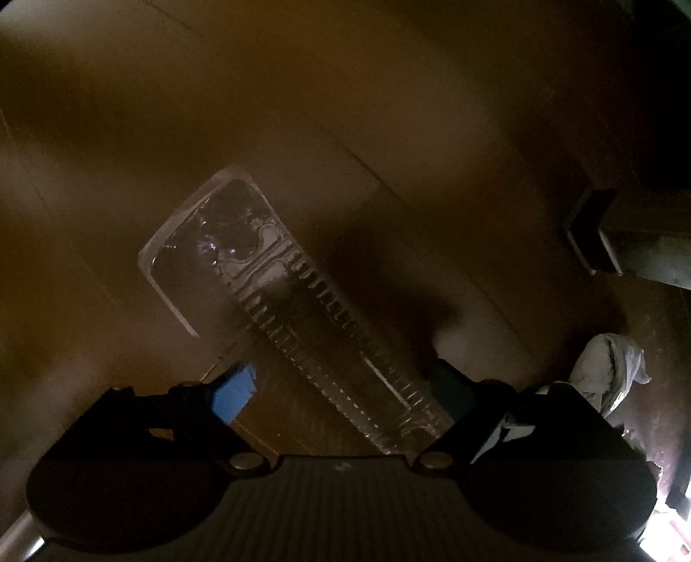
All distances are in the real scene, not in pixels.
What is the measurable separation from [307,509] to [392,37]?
191mm

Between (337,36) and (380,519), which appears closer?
(380,519)

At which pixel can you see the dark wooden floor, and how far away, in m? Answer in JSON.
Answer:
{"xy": [129, 129], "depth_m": 0.135}

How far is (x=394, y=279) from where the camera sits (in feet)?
0.496

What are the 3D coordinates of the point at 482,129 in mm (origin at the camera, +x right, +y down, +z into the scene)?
(72, -80, 139)

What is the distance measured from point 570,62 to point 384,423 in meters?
0.251

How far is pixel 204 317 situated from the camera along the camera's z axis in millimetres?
153

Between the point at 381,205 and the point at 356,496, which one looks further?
the point at 381,205

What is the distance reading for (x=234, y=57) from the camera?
0.430ft

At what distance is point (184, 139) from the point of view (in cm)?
13.8

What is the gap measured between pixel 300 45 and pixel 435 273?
13.5 cm

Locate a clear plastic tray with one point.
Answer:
[280,298]

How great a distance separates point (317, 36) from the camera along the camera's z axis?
130 mm

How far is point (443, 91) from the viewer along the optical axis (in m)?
0.136

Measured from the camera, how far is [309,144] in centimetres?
14.0

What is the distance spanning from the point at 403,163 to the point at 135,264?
0.147 m

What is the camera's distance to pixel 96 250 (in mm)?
146

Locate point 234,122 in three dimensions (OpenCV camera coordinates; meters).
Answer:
(-0.052, -0.080, 0.137)

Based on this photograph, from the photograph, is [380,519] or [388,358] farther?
[388,358]
